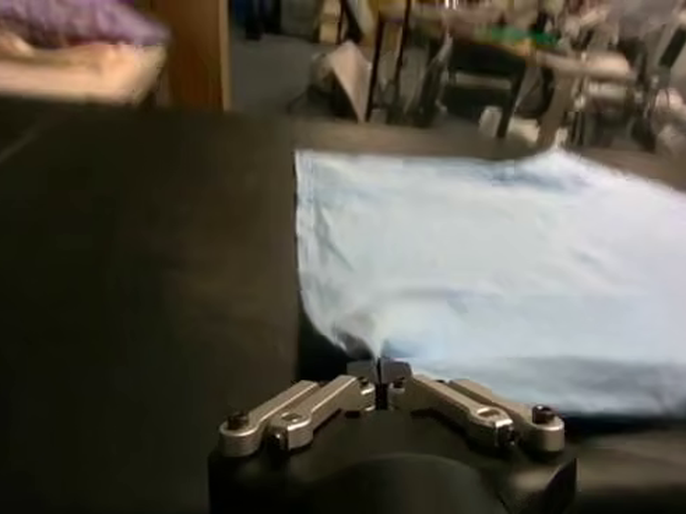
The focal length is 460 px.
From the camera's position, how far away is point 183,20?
1.16 meters

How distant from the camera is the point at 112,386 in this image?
26.2cm

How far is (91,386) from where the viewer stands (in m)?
0.26

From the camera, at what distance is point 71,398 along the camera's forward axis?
0.25 m

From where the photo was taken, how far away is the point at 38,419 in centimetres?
23.9
